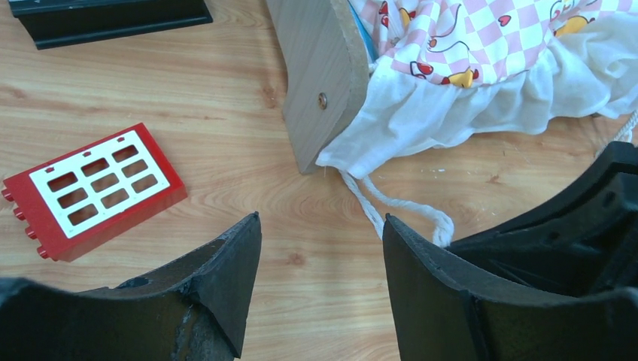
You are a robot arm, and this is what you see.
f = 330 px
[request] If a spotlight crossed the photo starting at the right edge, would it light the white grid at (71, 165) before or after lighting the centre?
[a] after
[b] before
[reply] a
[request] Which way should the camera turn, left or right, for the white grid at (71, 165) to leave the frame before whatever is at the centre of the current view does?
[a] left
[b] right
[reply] b
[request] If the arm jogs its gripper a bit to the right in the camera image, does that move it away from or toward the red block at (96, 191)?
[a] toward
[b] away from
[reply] b
